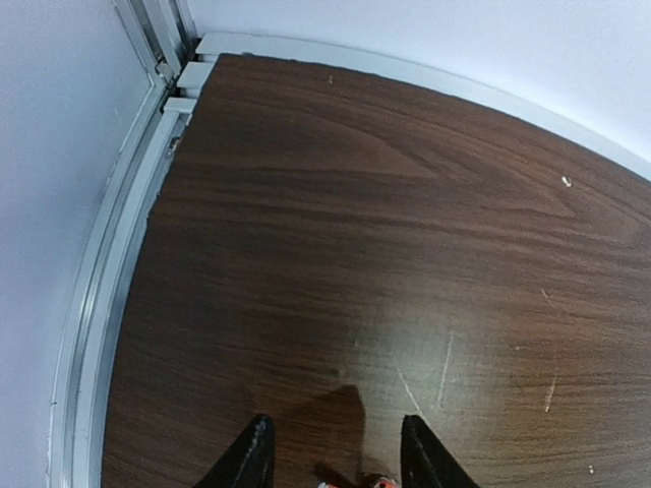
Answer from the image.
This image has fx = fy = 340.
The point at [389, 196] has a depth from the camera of 146 mm.
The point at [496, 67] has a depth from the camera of 165 mm.
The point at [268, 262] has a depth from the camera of 134 mm.
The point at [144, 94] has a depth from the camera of 167 mm.
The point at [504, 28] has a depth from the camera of 139 mm.
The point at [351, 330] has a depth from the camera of 130 mm.
